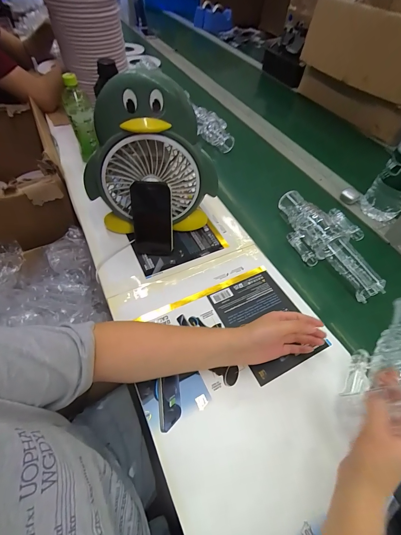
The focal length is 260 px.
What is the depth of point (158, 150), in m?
0.460
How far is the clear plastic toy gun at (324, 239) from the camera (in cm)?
56.9
